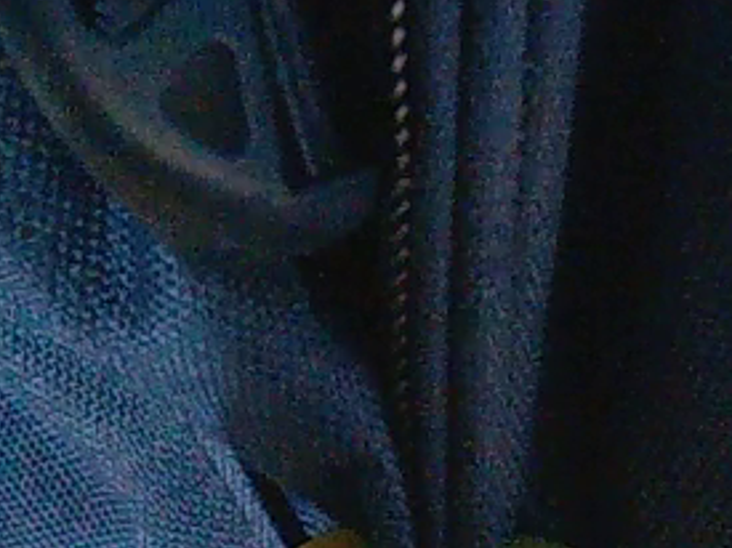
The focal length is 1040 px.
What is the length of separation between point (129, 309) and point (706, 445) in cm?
5.3

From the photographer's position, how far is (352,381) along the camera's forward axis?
0.252 feet

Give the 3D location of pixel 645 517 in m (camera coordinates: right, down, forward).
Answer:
(0.027, 0.023, 0.099)

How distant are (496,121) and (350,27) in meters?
0.01

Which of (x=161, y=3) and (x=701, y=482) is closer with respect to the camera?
(x=161, y=3)

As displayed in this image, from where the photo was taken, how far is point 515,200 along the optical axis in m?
0.08

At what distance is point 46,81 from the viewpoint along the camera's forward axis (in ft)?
0.24

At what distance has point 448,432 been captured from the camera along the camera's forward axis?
3.06 inches

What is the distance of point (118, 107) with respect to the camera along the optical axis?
0.237 ft

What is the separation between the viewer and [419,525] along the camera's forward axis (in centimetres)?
7.9

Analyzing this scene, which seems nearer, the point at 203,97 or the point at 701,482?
the point at 203,97

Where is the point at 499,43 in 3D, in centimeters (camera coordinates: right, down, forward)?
(0.9, -1.6, 7.0)

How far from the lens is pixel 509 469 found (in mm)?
79

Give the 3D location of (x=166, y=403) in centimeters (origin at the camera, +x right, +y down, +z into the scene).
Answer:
(-1.6, 1.0, 8.6)

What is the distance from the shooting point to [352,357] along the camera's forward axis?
77 millimetres

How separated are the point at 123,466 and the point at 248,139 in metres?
0.04

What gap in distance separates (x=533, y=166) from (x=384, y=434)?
2.3cm

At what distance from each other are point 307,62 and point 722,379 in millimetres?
49

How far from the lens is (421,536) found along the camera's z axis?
0.259 feet
